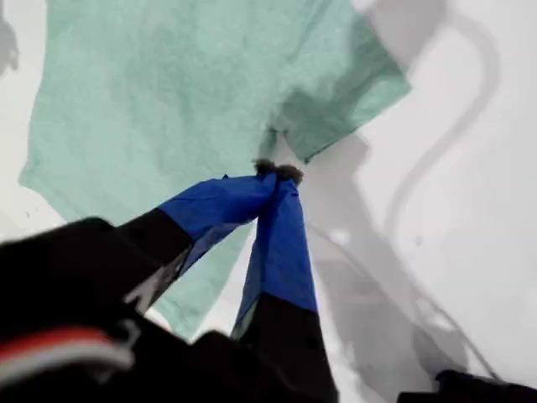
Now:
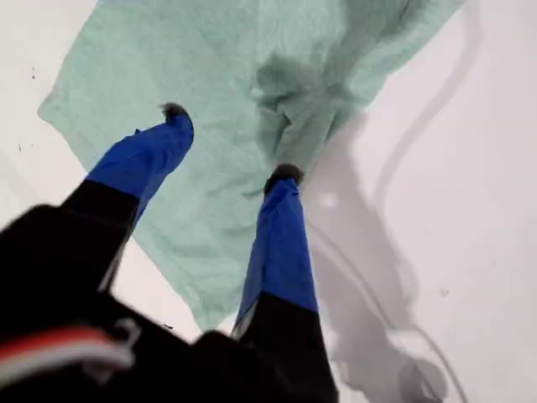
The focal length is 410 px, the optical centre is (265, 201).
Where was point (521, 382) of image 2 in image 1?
out of view
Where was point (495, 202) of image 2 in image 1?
[433, 141]
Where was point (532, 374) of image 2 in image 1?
out of view
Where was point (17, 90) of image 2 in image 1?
[13, 166]
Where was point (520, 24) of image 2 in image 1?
out of view
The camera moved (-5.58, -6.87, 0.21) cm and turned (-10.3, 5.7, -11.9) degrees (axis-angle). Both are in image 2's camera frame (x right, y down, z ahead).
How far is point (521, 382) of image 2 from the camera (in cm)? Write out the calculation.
Same point in image 1: out of view, so can't triangulate
Estimated depth ≈ 29.6 cm
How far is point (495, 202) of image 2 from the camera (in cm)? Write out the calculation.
Same point in image 1: (433, 141)
Lens distortion: small
Corrected for the turn = (433, 141) rotated by (10.3, -5.7, 11.9) degrees = (408, 100)
Disparity in y = 100 − 202 = -102 px
Pixels from centre = 100 − 201 = -101 px
Depth = (focal length × move down − pixels from centre × move ahead) ÷ disparity = (410 × (-6.87) − (-101) × 0.21) ÷ (-102) = (-2816.7 − (-21.21)) ÷ (-102) = -2795.49 ÷ (-102) = 27.4 cm
